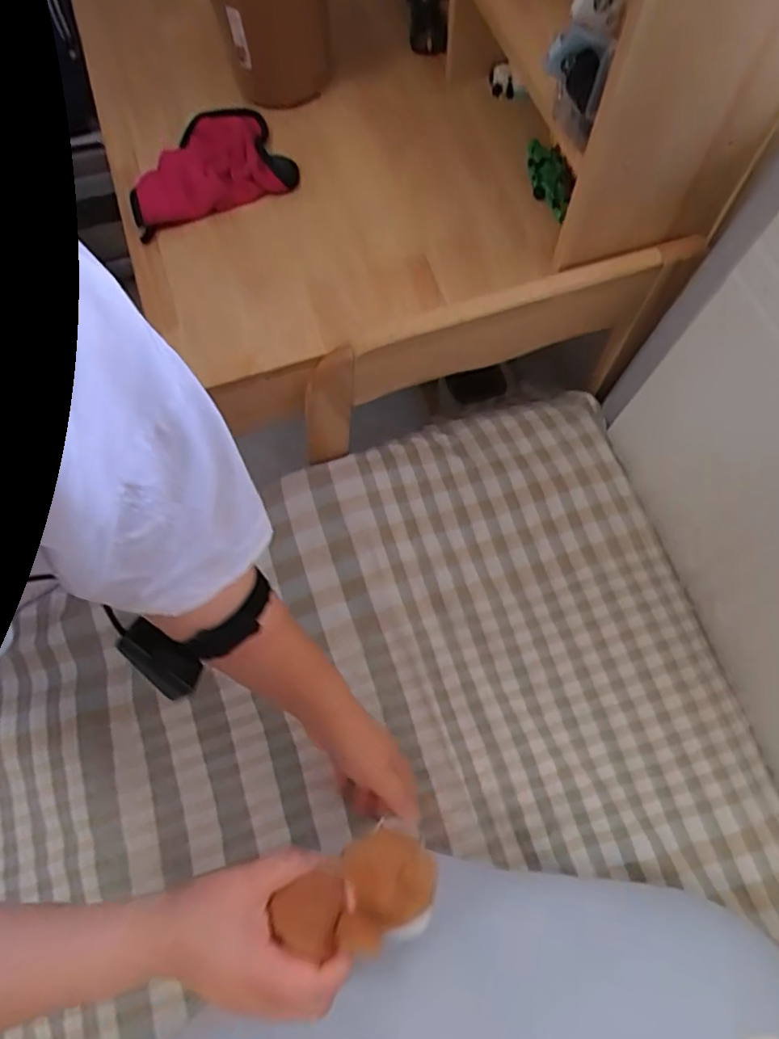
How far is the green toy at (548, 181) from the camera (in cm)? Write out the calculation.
Endpoints: (539, 140), (559, 223)
Actual size ~ 8.8 cm
Size in pixels = sqrt((559 - 539)**2 + (223 - 140)**2) = 85 px
Focal length ~ 630 px
Depth = focal length * actual size / size in pixels = 630 * 8.8 / 85 = 65.2 cm
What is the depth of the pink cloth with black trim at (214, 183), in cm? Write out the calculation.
Endpoints: (134, 220), (296, 163)
Actual size ~ 18.6 cm
Size in pixels = sqrt((296 - 134)**2 + (220 - 163)**2) = 172 px
Depth = focal length * actual size / size in pixels = 630 * 18.6 / 172 = 68.1 cm
